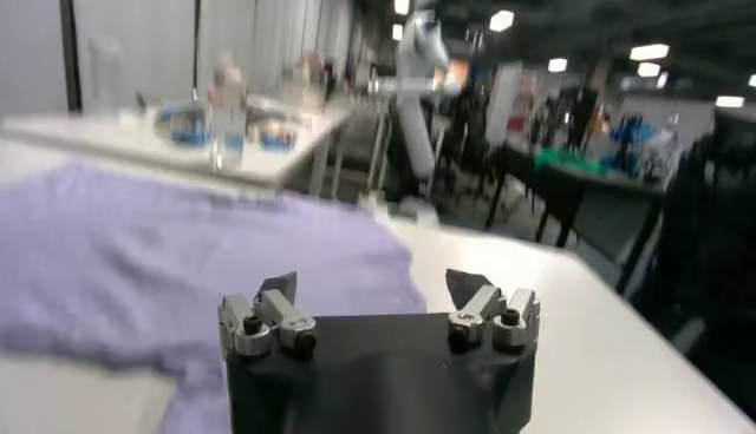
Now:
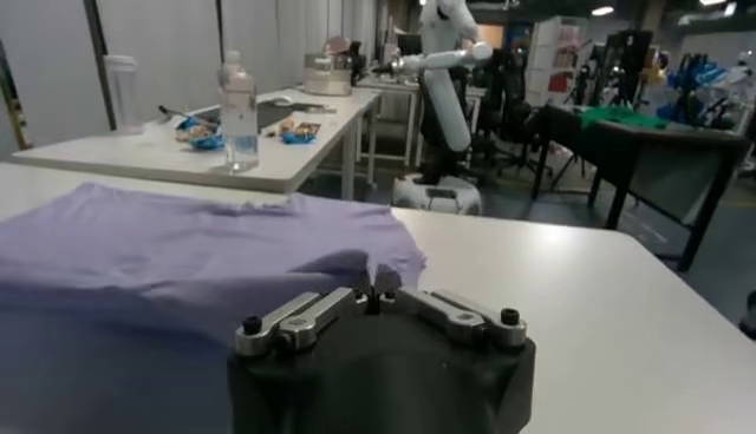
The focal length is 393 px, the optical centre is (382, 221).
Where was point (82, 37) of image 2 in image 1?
out of view
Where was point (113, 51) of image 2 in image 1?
out of view
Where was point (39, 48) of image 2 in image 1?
out of view
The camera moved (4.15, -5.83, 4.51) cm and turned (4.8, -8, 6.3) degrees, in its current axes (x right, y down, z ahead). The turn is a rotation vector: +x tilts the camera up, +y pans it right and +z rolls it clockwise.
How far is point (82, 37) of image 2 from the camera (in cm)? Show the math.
Match in image 1: out of view, so can't triangulate
Estimated depth ≈ 178.9 cm
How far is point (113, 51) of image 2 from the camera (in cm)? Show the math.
Match in image 1: out of view, so can't triangulate
Estimated depth ≈ 194.4 cm
